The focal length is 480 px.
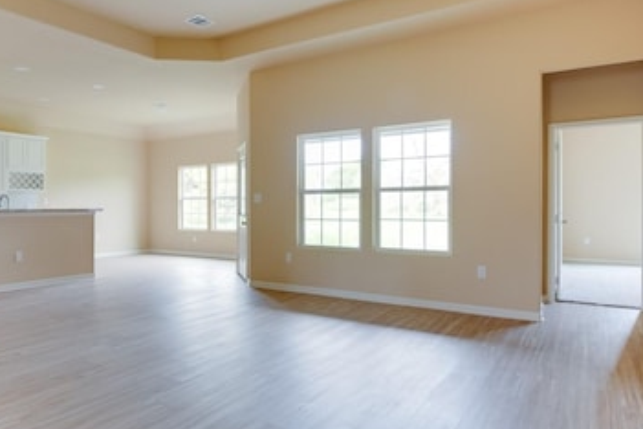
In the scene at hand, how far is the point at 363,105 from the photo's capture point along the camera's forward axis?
578cm

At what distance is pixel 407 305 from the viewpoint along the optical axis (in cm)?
555

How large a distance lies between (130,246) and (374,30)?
25.5 ft

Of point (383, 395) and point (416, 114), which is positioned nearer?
point (383, 395)

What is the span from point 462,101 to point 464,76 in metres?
0.26

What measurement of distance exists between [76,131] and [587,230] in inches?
393

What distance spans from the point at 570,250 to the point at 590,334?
5.65 meters

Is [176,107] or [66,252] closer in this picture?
[66,252]

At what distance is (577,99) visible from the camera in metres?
5.65

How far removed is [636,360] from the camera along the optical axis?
3.93m

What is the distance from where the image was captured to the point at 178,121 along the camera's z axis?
1020cm

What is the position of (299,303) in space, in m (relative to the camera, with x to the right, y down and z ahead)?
(-0.30, 1.01, 5.56)

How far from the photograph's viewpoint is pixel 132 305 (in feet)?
17.0

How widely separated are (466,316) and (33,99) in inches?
301

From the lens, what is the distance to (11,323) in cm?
417

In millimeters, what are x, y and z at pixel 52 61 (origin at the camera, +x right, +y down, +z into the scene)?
(-3429, -1945, 5612)

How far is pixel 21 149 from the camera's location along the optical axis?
791 cm

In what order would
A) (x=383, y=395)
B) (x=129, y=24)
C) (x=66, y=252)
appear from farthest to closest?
(x=66, y=252)
(x=129, y=24)
(x=383, y=395)

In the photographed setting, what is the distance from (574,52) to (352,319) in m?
3.19

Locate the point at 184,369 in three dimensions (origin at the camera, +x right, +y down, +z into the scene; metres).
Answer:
(-0.96, 1.07, 3.21)

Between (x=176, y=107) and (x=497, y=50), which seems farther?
(x=176, y=107)

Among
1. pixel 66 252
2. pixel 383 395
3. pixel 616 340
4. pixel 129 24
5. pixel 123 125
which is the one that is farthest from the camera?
pixel 123 125

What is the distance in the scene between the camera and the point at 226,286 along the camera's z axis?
6.53 meters
